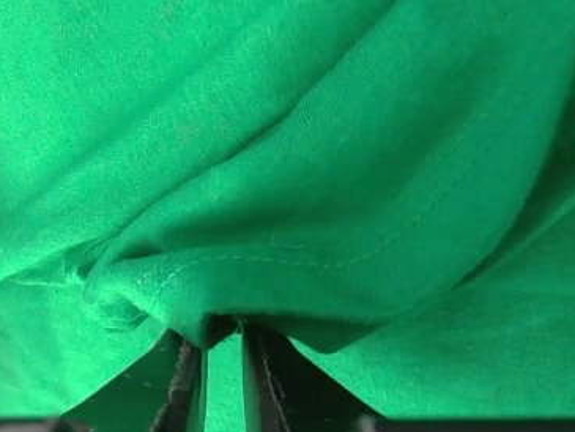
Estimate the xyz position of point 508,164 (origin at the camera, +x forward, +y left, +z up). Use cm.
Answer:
(10.2, -3.5, 0.8)

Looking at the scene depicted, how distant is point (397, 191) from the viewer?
11.4 centimetres

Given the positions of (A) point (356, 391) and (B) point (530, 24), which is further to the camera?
(A) point (356, 391)

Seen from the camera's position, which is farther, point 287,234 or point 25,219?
point 25,219

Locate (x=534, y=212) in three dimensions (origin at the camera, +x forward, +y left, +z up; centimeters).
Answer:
(10.7, -4.1, 0.1)

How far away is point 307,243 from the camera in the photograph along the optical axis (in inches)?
4.87

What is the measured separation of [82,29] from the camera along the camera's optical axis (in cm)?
14.5

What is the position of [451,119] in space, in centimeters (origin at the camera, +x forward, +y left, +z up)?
(10.6, -2.7, 1.6)

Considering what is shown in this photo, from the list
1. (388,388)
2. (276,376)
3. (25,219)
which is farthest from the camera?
(25,219)

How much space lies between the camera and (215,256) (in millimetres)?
129

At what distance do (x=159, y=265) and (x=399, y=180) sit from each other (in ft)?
0.187

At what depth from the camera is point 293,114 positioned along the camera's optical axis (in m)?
0.122

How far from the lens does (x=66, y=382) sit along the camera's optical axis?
8.92 inches

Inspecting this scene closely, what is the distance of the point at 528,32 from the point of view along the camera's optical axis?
0.315ft

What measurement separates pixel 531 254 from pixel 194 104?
7.3 cm

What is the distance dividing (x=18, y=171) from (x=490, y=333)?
13.6 centimetres

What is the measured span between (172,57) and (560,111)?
0.256ft

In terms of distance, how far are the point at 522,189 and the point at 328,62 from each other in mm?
41

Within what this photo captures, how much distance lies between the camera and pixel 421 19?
0.103 metres

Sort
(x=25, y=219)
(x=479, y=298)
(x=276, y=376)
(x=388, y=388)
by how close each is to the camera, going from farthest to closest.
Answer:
(x=25, y=219) → (x=388, y=388) → (x=479, y=298) → (x=276, y=376)

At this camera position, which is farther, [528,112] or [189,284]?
[189,284]

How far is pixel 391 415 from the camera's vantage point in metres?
0.144
